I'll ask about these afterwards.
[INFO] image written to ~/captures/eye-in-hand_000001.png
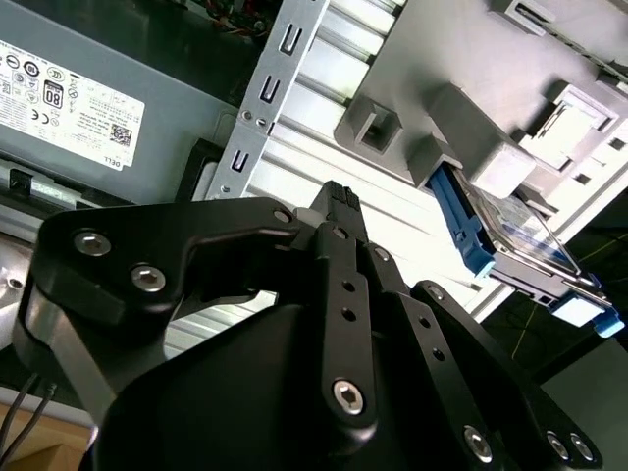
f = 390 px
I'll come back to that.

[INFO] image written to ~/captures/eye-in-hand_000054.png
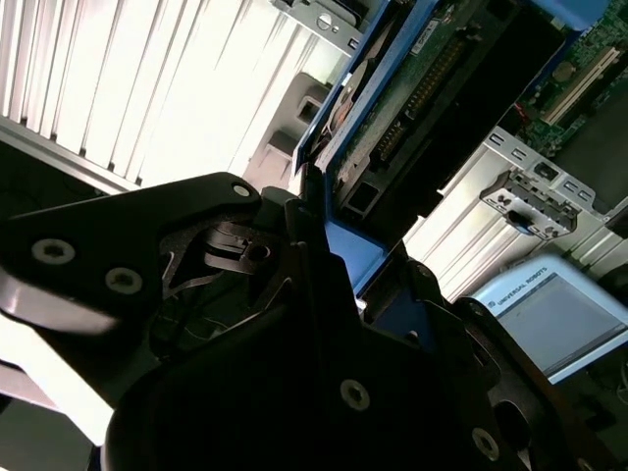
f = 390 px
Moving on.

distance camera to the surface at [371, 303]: 0.131 meters
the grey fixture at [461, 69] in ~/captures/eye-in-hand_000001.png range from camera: 0.316 meters
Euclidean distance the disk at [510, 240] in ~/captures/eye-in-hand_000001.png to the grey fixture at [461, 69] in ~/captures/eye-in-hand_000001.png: 0.154 meters
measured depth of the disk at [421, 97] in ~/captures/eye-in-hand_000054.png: 0.118 meters
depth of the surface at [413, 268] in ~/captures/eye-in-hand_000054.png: 0.129 meters
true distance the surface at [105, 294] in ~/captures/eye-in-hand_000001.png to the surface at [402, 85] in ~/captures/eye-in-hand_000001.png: 0.313 meters
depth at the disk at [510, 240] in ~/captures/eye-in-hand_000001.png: 0.252 meters
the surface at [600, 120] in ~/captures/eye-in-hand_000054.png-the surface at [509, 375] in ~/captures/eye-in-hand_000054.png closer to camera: the surface at [509, 375] in ~/captures/eye-in-hand_000054.png
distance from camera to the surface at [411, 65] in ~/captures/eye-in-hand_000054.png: 0.128 meters
